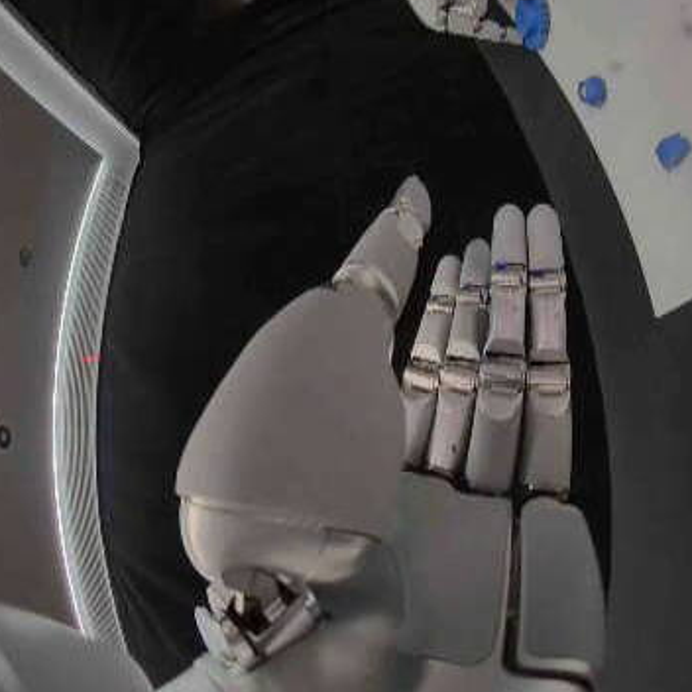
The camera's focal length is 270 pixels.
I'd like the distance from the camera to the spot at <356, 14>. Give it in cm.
79
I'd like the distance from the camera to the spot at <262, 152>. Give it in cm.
80
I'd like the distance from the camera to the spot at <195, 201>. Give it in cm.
86
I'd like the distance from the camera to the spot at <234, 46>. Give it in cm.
94
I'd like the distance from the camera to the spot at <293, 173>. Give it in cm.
73
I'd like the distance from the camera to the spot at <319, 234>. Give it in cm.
66
